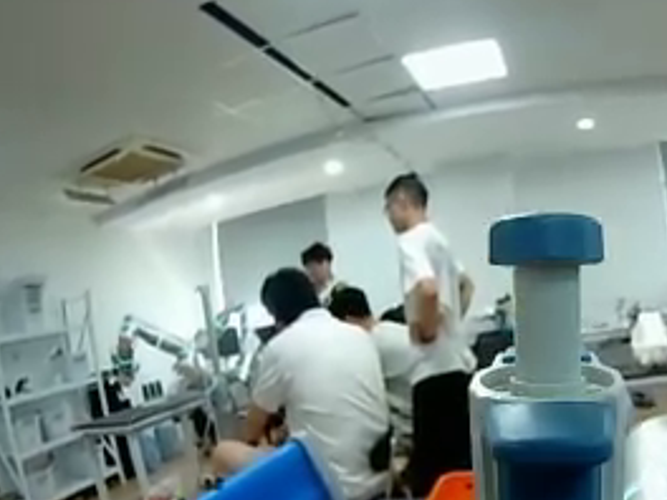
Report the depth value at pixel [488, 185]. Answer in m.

5.48m

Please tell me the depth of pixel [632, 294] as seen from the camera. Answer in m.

4.80m

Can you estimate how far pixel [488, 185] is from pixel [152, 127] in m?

3.47m

